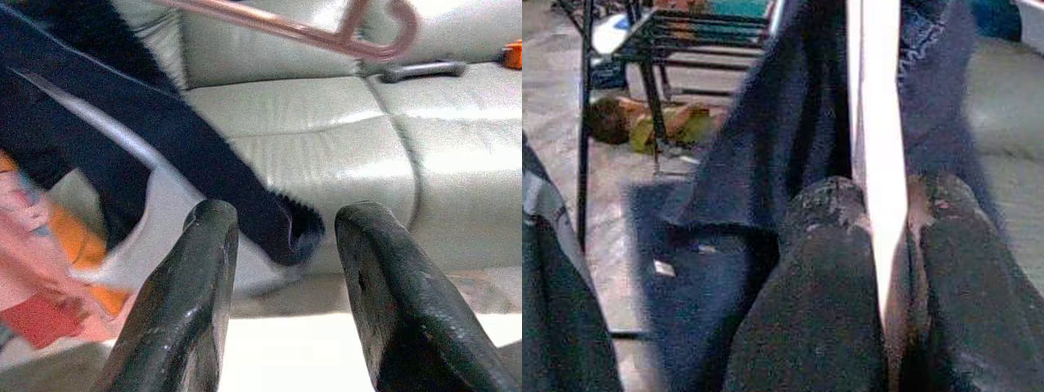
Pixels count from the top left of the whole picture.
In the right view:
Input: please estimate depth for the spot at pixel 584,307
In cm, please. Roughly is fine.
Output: 47 cm
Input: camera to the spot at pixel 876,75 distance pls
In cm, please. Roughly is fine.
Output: 8 cm
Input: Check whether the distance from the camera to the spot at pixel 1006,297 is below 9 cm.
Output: yes
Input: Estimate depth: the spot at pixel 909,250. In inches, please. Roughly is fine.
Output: 3 in
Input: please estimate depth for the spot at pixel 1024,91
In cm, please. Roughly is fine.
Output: 90 cm
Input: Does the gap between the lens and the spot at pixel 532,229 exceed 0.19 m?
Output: yes
